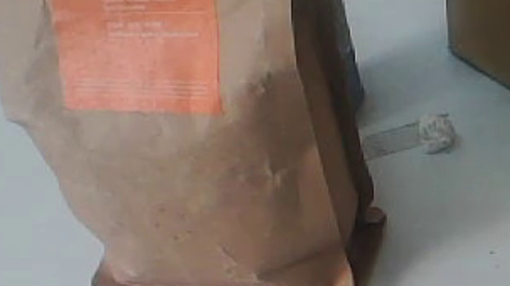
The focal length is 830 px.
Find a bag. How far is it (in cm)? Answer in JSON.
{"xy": [169, 64], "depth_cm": 27.0}
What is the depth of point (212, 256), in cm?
31.6
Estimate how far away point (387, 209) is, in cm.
37.3
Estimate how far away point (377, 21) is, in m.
0.515
